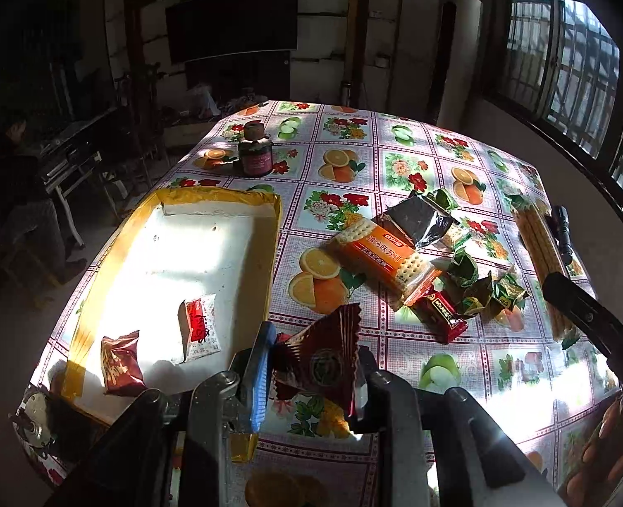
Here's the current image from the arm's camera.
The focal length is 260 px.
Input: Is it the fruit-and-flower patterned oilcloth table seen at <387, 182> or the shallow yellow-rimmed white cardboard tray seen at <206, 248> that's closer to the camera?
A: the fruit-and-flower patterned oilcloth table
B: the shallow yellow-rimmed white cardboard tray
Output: B
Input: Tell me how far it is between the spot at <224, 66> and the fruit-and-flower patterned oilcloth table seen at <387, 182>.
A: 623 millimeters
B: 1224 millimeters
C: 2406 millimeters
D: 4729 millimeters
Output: C
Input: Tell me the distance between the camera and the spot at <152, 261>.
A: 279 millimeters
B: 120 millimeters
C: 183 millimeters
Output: A
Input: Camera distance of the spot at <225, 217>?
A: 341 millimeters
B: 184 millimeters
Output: A
